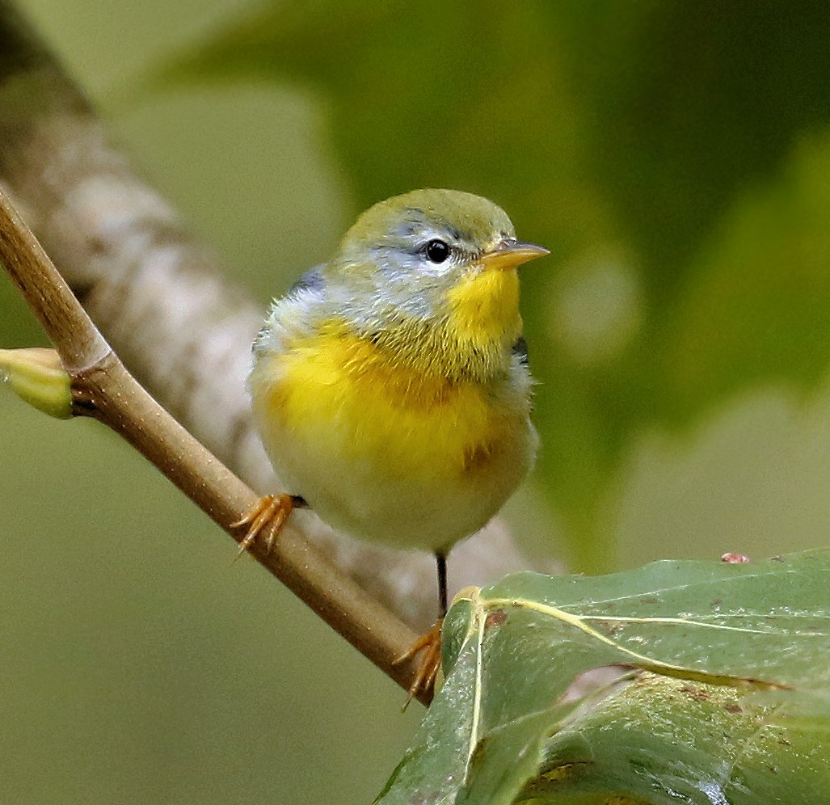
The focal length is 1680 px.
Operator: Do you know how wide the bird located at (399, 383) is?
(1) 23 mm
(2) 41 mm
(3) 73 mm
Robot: 2
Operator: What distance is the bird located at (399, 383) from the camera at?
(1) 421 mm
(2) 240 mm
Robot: 2
